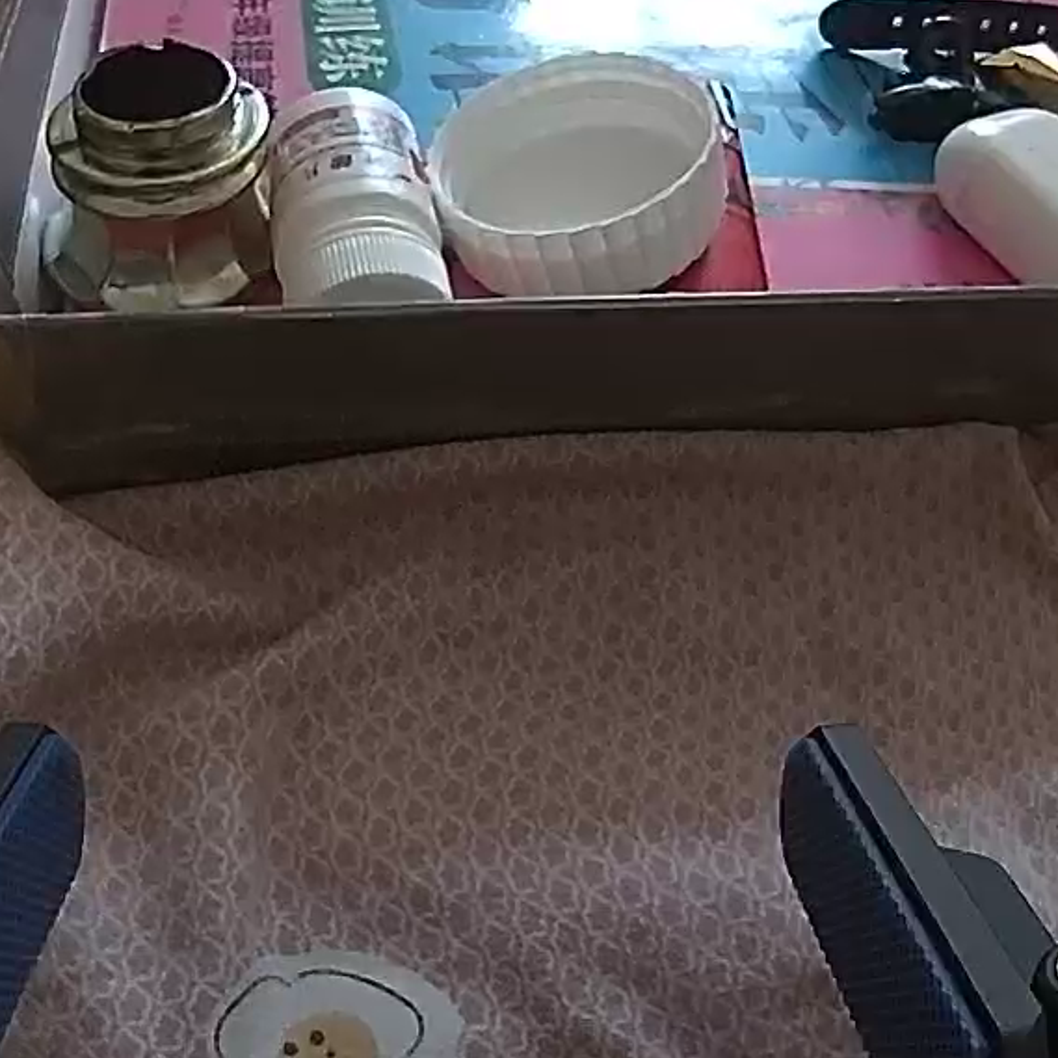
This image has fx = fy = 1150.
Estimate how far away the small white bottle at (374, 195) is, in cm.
18.0
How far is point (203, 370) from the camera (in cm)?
15.5
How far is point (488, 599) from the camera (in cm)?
16.7
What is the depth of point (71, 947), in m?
0.128
